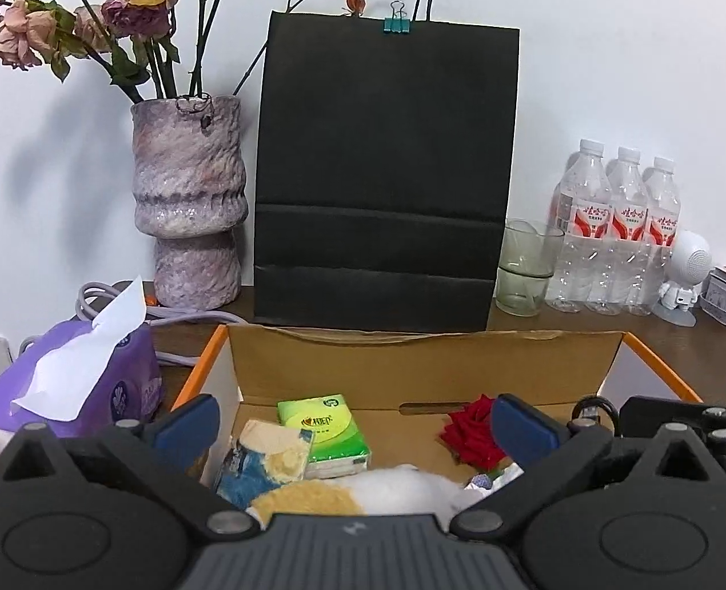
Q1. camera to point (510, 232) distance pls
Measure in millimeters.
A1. 479

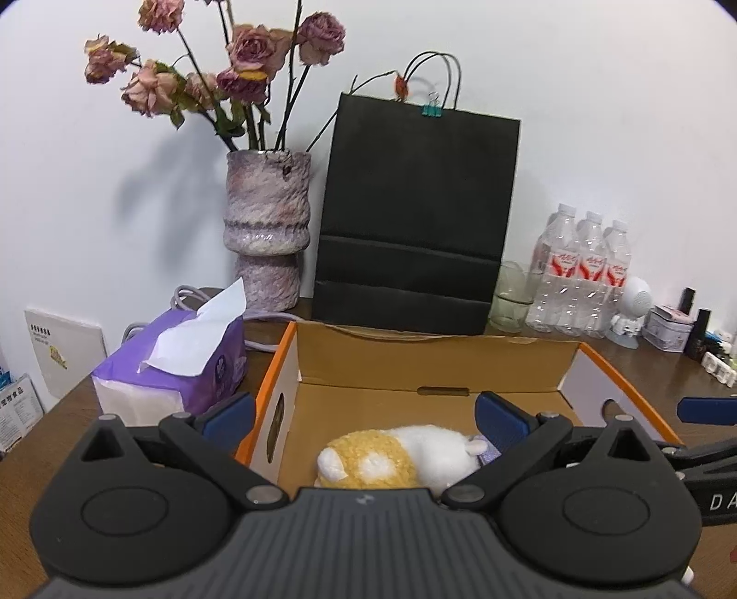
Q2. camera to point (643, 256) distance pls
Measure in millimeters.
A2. 537

